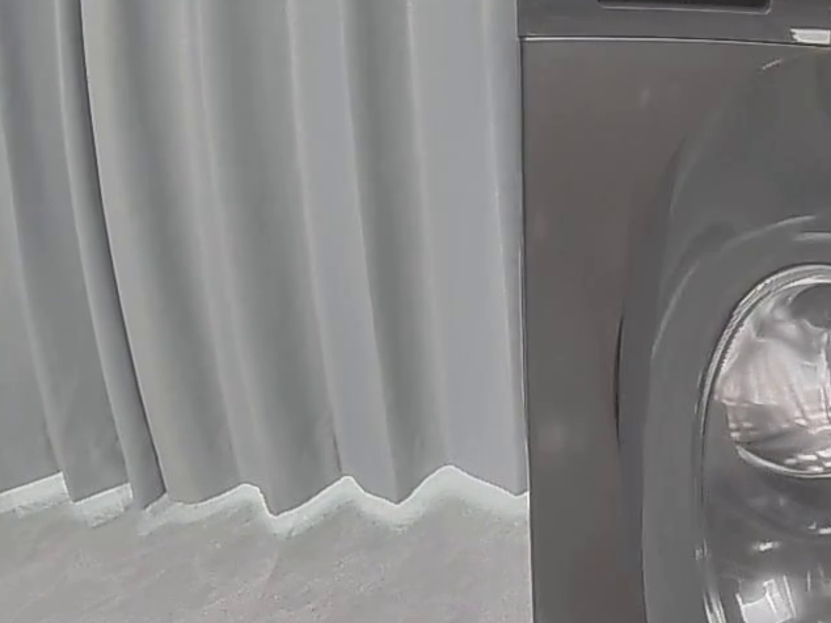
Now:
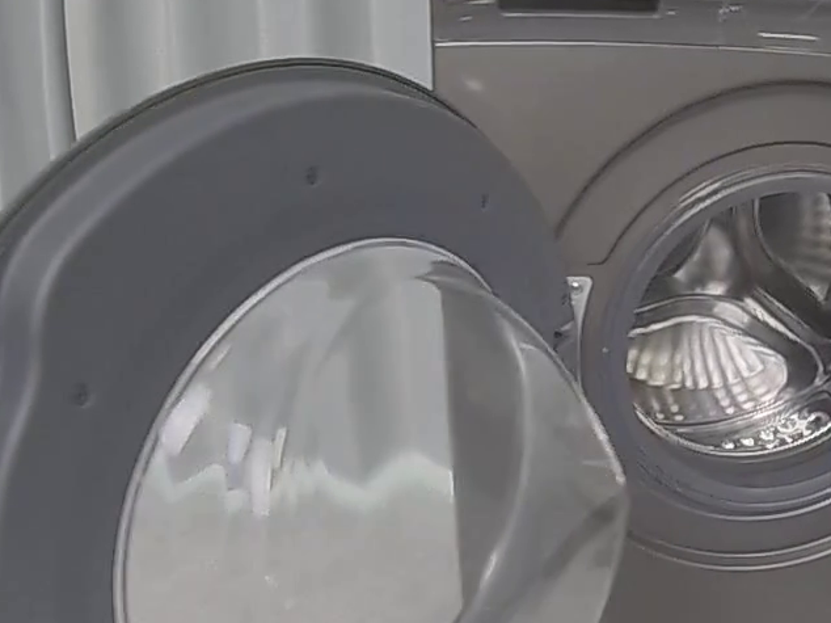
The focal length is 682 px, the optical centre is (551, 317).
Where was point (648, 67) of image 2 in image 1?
[755, 67]
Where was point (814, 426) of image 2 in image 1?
out of view
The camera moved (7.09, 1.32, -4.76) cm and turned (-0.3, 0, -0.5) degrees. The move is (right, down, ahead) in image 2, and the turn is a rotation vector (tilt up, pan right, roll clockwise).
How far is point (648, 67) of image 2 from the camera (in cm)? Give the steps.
Same point in image 1: (755, 67)
Lens distortion: too large to triangulate
Depth by eye ≈ 49.5 cm
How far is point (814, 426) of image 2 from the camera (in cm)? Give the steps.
Same point in image 1: out of view, so can't triangulate
Depth by eye ≈ 71.5 cm
